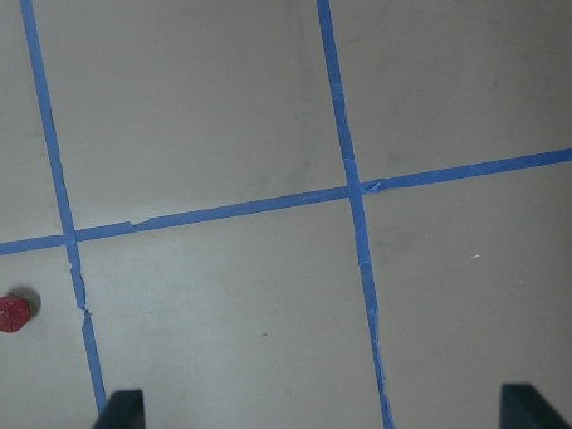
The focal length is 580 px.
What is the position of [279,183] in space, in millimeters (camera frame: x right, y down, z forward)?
(-5, -26, 481)

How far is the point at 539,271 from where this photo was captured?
47.8 centimetres

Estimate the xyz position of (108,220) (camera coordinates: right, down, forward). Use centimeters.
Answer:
(-15.0, 0.5, 49.2)

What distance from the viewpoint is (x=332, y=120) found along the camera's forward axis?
1.553 feet

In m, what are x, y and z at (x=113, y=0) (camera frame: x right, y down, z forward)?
(-0.142, -0.176, 0.471)

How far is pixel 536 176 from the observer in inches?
18.52

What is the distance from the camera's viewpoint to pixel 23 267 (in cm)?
50.0

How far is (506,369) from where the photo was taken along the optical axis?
19.23 inches

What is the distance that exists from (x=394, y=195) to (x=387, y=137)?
1.86 inches

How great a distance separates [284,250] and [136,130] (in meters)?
0.159

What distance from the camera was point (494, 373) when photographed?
1.605ft

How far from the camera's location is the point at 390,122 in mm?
471

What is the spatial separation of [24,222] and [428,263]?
342 millimetres

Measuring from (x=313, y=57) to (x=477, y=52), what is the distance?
0.425 ft

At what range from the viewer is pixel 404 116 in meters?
0.470

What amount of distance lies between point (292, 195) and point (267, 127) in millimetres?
60

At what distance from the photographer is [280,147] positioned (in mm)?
478

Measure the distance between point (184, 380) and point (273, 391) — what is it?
0.252 ft
